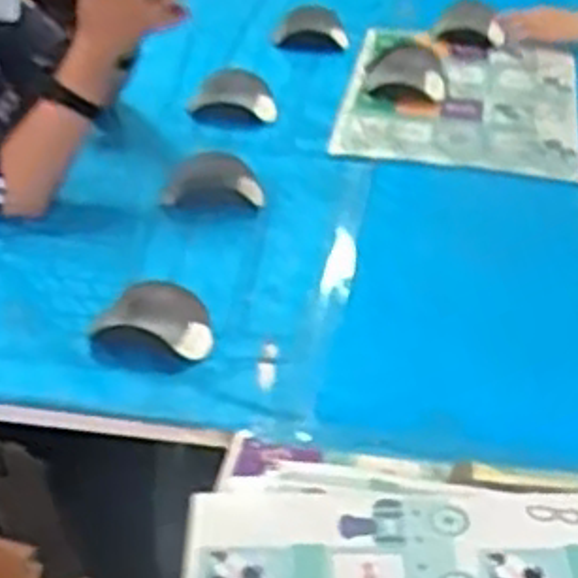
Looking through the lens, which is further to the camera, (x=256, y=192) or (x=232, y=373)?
(x=256, y=192)

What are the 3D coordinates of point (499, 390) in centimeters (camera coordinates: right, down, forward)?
(25.0, 12.0, 133.2)

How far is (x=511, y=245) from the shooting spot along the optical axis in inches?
61.44

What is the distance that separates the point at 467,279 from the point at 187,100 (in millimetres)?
718

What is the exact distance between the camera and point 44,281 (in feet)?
4.944

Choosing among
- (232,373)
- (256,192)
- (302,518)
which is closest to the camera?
(302,518)

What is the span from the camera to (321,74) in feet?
7.063

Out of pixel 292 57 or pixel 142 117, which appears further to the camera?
pixel 292 57

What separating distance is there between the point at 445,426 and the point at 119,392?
1.212 feet

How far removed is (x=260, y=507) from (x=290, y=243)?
1.819 ft

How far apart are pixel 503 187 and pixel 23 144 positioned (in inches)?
27.47

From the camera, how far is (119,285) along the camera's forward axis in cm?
149.6

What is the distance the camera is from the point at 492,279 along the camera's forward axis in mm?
1500

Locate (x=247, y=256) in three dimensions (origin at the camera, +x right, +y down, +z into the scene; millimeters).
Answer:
(-55, -43, 1578)

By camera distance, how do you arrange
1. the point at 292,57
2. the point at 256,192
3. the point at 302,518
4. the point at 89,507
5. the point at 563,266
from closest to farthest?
the point at 302,518 < the point at 563,266 < the point at 256,192 < the point at 89,507 < the point at 292,57

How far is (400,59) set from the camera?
2.125 meters

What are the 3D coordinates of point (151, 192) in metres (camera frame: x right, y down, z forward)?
(-0.200, -0.140, 1.716)

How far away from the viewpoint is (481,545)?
1098mm

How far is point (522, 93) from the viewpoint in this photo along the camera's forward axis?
2.091m

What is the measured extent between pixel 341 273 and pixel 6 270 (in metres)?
0.434

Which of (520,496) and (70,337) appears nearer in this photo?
(520,496)

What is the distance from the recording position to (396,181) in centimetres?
177.5

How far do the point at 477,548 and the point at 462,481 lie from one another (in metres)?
0.100
